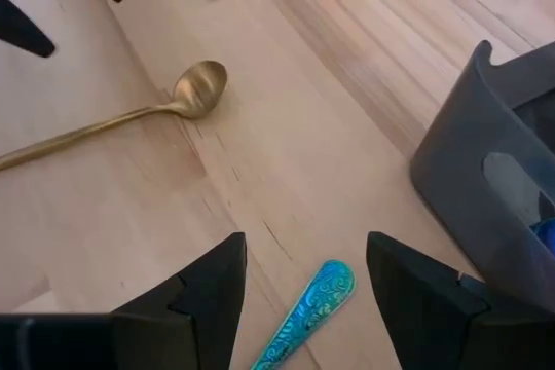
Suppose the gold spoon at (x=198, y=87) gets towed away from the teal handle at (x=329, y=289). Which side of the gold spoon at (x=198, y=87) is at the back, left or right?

Right.

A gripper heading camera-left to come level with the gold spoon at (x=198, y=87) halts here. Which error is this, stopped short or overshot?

Stopped short.

